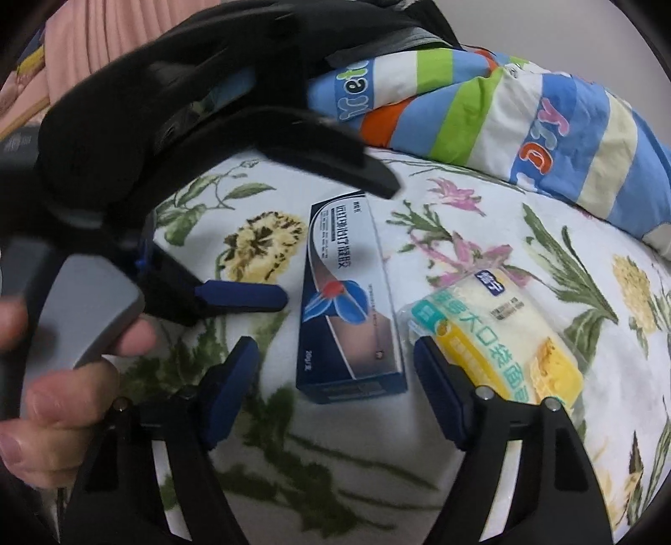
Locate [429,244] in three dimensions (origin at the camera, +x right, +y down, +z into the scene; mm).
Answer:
(65, -20, 173)

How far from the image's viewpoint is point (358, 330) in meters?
0.10

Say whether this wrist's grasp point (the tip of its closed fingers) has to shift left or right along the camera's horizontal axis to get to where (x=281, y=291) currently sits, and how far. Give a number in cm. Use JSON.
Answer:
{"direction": "left", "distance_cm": 3.6}

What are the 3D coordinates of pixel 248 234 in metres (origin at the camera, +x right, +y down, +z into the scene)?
(-0.076, -0.033, 0.210)

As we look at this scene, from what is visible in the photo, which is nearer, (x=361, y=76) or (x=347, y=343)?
(x=347, y=343)

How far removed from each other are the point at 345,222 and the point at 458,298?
8.0 centimetres

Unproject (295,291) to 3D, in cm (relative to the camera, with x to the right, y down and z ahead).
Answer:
(-2.7, 1.2, 16.0)

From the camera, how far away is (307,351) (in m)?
0.10

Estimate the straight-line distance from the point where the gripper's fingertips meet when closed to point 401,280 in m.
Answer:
0.06

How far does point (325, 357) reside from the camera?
10.0 centimetres

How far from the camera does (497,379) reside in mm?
84

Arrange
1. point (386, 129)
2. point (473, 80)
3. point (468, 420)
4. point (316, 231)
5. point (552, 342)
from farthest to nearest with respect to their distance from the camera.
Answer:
point (386, 129), point (473, 80), point (316, 231), point (552, 342), point (468, 420)

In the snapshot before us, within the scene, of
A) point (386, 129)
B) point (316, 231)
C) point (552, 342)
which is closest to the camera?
point (552, 342)

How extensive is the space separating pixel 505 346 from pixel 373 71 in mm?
325

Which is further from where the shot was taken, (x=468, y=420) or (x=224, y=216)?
(x=224, y=216)

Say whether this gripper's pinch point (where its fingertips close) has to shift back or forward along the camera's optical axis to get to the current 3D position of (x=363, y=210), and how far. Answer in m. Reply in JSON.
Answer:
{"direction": "forward", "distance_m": 0.030}

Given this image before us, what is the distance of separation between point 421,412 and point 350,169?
4.01 inches

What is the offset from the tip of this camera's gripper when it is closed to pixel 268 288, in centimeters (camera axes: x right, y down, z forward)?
(-4.3, -2.7, 2.4)

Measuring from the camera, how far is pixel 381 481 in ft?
0.25

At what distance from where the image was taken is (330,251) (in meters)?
0.14

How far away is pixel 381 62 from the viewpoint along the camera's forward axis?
0.24m

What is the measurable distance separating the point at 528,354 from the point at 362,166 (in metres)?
0.11

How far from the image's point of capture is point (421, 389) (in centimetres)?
10.6

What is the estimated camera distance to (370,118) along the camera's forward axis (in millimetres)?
300

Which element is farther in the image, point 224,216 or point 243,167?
point 243,167

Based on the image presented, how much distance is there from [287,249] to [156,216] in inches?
7.83

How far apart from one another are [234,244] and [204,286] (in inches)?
2.88
